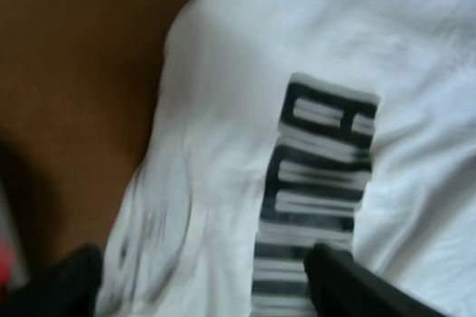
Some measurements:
gripper-frame in-plane fingertip move to the white garment at pixel x=385, y=44: Right 16 cm, then up 5 cm.
camera-to-white garment at pixel x=385, y=44 distance: 26 cm.
